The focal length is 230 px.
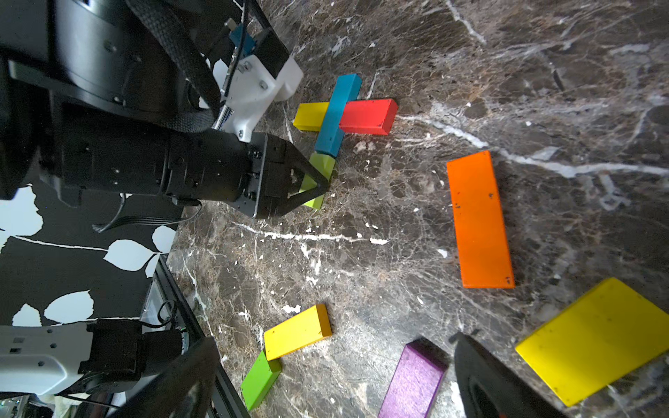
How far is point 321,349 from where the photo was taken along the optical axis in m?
0.241

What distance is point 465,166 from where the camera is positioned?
0.574 feet

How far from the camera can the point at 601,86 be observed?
0.147 meters

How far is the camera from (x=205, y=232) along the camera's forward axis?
0.482m

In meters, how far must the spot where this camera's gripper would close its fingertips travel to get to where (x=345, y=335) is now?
0.144

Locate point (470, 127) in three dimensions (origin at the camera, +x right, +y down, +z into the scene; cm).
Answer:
(11.4, -6.6, 19.1)

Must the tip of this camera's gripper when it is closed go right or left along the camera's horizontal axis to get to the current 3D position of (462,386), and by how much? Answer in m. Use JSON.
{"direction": "right", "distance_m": 0.048}

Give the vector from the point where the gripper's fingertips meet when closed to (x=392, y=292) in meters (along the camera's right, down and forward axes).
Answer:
(0.053, 0.013, 0.110)

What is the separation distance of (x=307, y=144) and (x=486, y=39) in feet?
0.697

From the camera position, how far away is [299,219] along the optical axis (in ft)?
0.993

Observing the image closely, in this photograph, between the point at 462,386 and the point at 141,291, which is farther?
the point at 141,291

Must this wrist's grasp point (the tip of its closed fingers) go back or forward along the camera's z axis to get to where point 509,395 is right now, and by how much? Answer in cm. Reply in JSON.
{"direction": "back", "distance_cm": 3.1}

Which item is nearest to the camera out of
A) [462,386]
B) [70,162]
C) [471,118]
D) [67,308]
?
[462,386]

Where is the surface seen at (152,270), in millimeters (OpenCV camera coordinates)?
(-488, 141, 637)

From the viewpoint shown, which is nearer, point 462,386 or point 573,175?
point 462,386

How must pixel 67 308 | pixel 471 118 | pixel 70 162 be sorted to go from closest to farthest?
pixel 70 162 → pixel 471 118 → pixel 67 308

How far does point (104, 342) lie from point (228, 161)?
0.353 meters

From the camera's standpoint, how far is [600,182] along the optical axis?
0.138 m

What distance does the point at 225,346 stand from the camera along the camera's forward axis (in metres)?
0.351

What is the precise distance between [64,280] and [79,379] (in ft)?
1.151

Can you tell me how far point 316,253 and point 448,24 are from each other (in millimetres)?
252

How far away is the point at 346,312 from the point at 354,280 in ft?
0.102

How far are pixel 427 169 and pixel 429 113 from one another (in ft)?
0.170

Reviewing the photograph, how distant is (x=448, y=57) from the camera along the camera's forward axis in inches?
8.51

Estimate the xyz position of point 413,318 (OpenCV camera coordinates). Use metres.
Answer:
(0.066, 0.079, 0.190)

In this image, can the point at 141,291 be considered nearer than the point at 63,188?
No

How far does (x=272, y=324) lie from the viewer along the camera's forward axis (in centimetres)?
29.6
